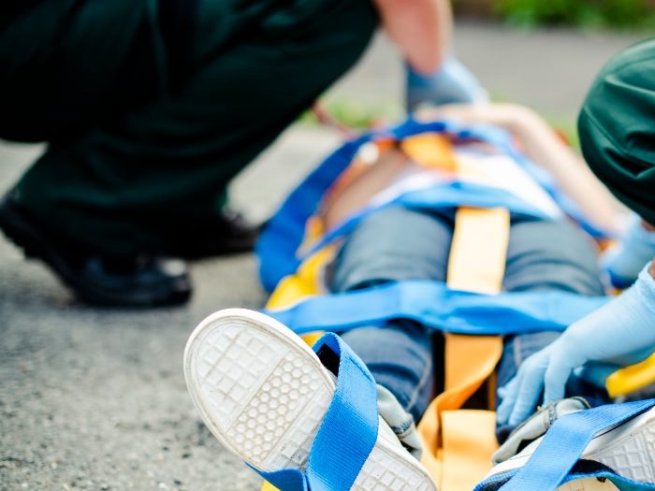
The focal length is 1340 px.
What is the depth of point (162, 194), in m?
1.847
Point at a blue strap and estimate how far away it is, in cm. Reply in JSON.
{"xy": [453, 313], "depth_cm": 145.8}
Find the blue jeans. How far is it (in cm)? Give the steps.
Position in the image: (429, 260)
Endpoints: (333, 290), (599, 277)
Span in the image = sqrt((599 - 333)^2 + (290 - 277)^2) = 266 px
Physical span: about 30.7 cm
Distance from the camera = focal length * physical span / span in the image = 1340 * 30.7 / 266 = 154.7 cm
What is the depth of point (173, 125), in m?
1.814
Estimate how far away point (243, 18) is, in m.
1.796
